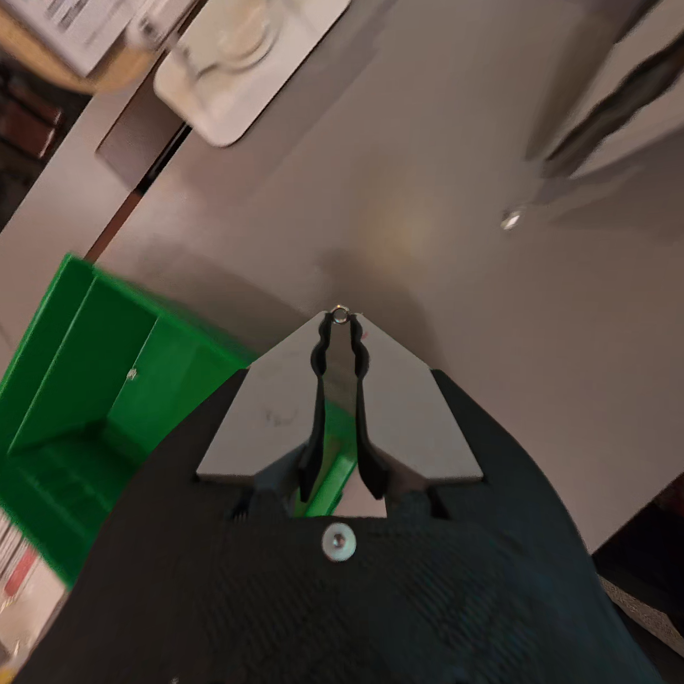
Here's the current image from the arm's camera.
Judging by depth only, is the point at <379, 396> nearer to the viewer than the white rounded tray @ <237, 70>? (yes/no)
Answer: Yes
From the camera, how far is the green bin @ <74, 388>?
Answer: Around 29.7 cm
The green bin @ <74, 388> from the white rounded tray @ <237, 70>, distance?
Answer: Around 39.9 cm
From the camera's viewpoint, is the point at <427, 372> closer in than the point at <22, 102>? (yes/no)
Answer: Yes
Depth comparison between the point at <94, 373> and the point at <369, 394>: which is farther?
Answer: The point at <94, 373>
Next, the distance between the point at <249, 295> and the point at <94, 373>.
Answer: Around 18.4 cm
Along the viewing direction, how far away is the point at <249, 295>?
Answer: Around 31.5 cm
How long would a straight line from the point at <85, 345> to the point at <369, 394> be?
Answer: Around 33.1 cm
